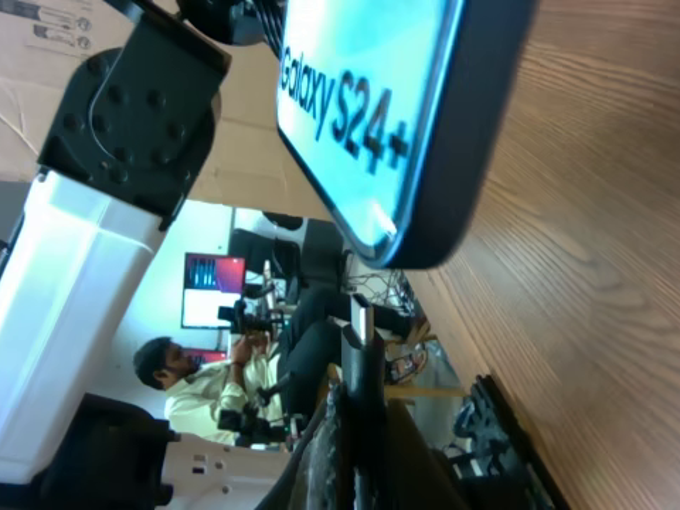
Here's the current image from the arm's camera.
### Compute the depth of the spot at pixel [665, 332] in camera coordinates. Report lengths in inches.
Depth: 13.2 inches.

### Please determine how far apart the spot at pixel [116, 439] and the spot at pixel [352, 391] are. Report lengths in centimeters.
About 30.0 centimeters, straight-line.

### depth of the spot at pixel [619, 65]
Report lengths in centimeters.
It's roughly 40.4 centimeters from the lens.

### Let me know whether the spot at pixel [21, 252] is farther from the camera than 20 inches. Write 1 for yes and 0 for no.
0

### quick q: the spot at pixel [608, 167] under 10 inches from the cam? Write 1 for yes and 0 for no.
0

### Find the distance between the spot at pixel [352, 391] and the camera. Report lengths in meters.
I'd estimate 0.089 meters.

